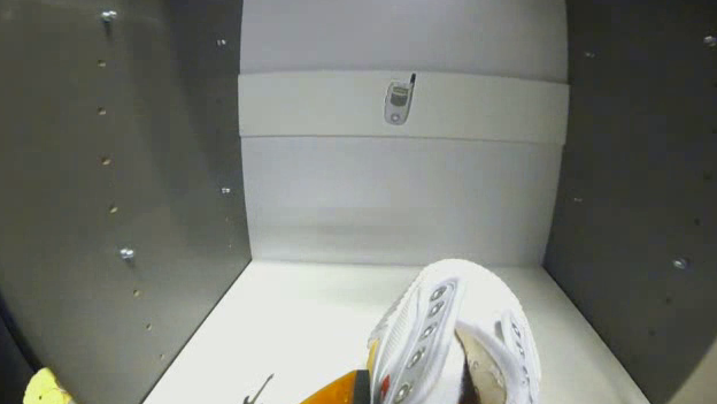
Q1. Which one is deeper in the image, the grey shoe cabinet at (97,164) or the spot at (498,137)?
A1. spot at (498,137)

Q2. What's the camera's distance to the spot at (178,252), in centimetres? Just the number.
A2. 26.6

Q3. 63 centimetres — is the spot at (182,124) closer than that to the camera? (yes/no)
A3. yes

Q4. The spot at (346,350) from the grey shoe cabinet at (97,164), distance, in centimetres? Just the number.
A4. 22.2

